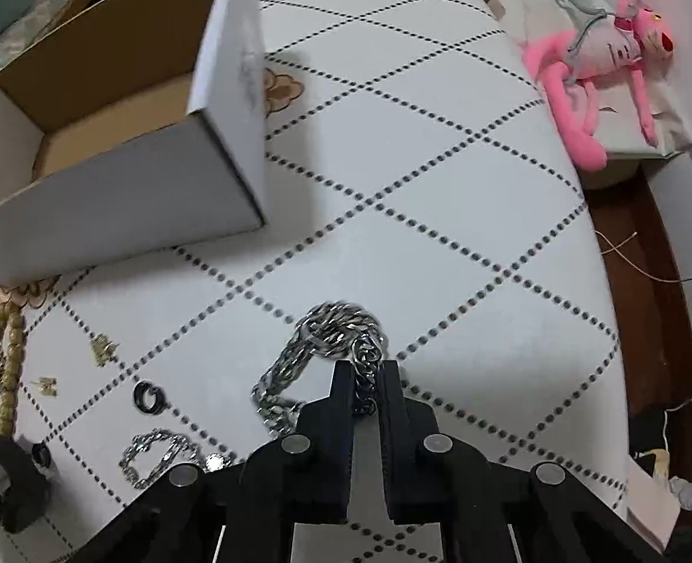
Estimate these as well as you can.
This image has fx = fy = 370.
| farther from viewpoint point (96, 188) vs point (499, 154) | point (499, 154) |
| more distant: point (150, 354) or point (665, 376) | point (665, 376) |
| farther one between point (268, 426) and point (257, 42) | point (257, 42) |
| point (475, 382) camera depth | 12.6 centimetres |
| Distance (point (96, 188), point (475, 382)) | 14.9 centimetres |
